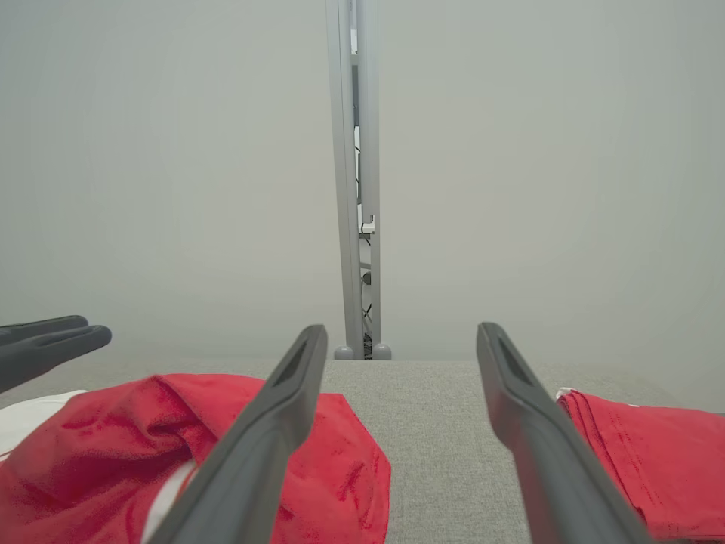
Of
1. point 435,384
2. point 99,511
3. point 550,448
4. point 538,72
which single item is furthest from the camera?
point 538,72

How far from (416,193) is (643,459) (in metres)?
0.520

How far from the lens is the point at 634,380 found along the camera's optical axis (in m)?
0.405

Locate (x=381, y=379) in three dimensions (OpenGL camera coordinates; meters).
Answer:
(0.020, -0.121, -0.410)

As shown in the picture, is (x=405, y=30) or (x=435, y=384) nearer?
(x=435, y=384)

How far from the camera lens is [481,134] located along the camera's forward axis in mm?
624

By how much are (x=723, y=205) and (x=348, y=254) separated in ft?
2.232

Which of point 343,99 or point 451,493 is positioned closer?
point 451,493

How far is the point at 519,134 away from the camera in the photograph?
24.29 inches

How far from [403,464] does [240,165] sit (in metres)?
0.566

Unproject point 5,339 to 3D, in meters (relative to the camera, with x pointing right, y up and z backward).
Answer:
(-0.175, -0.033, -0.190)

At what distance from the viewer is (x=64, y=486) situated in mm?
219

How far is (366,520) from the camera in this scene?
0.733ft

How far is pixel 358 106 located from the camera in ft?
2.101

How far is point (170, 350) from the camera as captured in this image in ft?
2.542

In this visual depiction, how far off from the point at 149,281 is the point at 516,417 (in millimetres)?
796

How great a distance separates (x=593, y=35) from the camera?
56.5 cm

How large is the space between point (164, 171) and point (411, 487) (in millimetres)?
655

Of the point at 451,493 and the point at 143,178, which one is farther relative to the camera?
the point at 143,178

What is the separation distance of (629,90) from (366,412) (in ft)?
2.125

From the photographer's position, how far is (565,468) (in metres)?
0.057

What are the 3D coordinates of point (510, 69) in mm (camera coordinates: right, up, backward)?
(234, 321, -593)

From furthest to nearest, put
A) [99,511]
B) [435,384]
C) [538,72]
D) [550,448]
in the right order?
[538,72] > [435,384] > [99,511] > [550,448]
